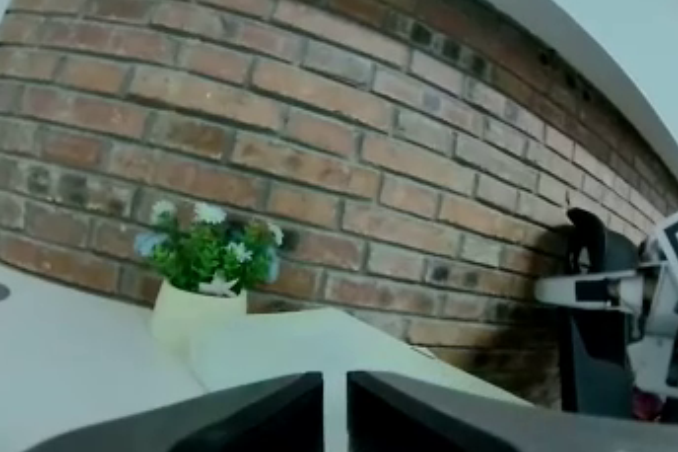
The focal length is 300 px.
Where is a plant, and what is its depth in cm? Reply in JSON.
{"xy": [219, 257], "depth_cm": 35.7}
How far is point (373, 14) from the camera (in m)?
0.448
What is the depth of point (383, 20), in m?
0.454
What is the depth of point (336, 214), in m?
0.467
